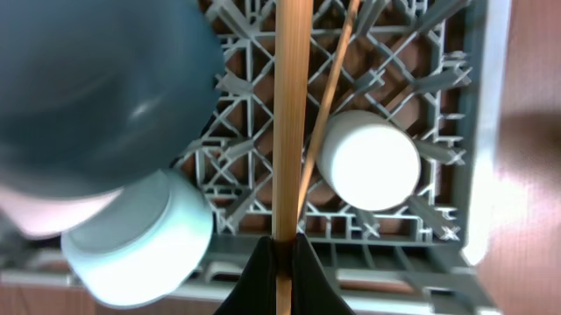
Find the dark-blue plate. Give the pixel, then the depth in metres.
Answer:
(88, 80), 0.178 metres

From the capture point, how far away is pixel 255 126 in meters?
0.293

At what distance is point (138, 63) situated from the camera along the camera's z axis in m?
0.181

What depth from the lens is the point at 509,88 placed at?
0.854ft

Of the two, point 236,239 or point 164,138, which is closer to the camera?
point 164,138

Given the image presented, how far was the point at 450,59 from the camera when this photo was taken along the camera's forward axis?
25.2 centimetres

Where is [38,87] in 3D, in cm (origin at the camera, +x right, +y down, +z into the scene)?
(-15.1, -4.3, 17.7)

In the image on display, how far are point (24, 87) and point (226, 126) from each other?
15.6 centimetres

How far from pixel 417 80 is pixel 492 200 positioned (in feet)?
0.413

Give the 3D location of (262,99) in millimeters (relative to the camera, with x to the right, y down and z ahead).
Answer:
(-15, -57, 287)

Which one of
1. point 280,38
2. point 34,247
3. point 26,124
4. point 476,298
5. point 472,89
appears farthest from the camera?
point 34,247

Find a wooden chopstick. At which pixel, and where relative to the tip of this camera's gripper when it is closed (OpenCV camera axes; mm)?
(287, 131), offset (3, -42, -16)

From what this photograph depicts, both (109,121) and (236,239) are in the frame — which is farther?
(236,239)

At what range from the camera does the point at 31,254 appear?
27.5 cm

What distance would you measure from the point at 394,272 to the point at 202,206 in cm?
17.4

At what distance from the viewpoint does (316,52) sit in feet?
0.891

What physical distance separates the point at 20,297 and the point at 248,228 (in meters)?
0.336

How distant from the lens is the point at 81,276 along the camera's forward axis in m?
0.212

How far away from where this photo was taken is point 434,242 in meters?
0.278
